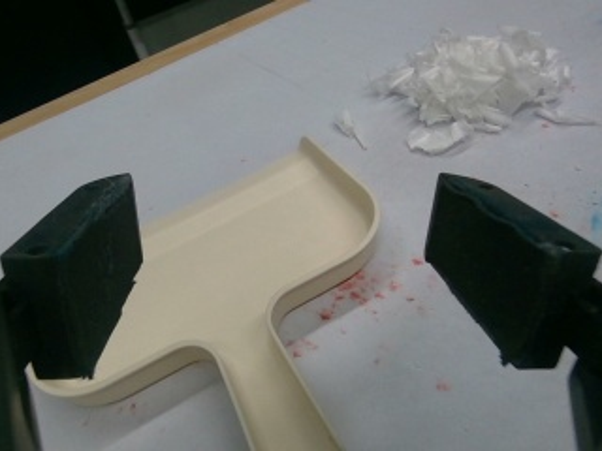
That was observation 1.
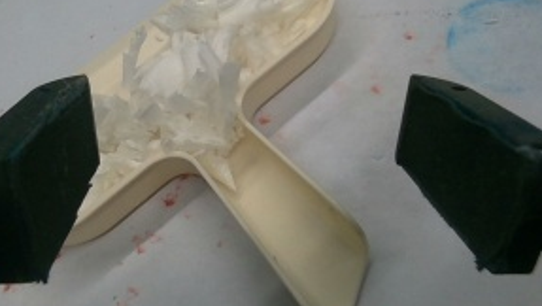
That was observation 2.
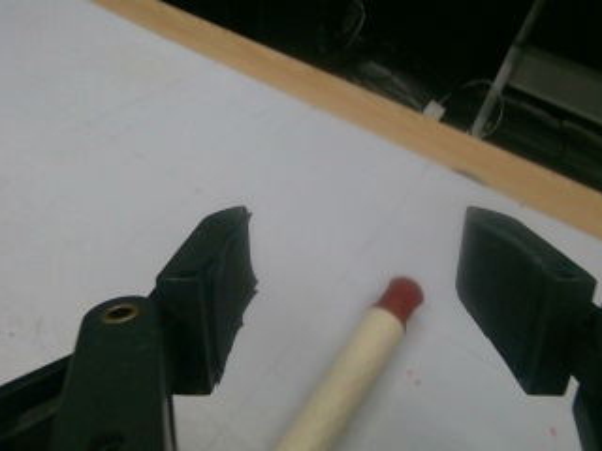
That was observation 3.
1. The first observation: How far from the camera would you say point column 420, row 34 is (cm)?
It's roughly 35.4cm from the lens.
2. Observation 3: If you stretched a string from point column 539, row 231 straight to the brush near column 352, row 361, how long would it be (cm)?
Close to 19.6cm.
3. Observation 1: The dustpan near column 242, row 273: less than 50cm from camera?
Yes.
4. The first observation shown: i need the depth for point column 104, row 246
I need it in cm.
It's 8.1cm away.
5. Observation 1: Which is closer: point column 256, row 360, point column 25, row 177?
Point column 256, row 360 sits closer.
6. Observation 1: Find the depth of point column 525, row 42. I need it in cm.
The depth is 30.5cm.
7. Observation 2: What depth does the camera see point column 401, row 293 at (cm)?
Close to 12.7cm.
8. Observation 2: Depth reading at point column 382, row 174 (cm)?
Somewhere near 14.6cm.
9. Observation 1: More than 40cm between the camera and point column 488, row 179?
No.
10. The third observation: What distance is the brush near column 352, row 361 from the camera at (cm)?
The camera is 19.8cm from the brush near column 352, row 361.
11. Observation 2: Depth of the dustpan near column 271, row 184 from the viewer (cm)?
Approximately 15.4cm.
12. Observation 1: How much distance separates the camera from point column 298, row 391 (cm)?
It's 15.6cm away.
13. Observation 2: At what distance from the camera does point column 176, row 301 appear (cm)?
Roughly 14.0cm from the viewpoint.
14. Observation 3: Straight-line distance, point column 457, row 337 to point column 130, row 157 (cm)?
25.9cm
